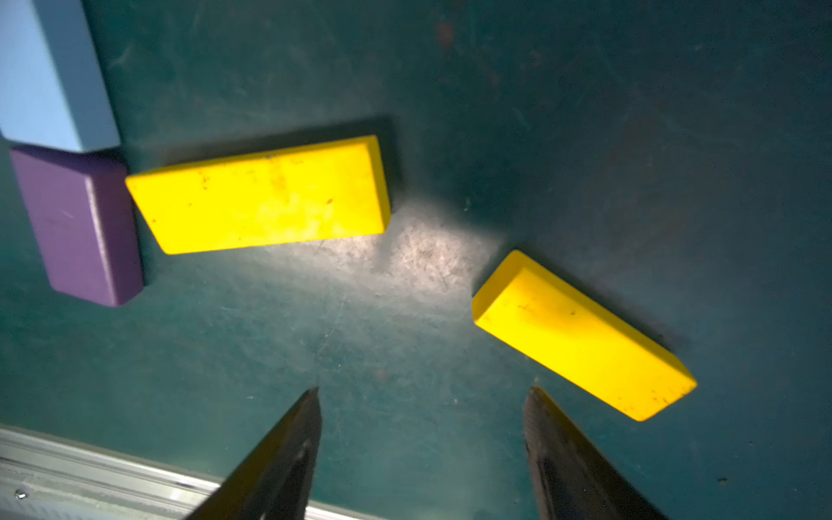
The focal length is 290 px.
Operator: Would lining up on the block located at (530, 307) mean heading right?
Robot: Yes
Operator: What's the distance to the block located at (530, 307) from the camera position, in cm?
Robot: 11.0 centimeters or so.
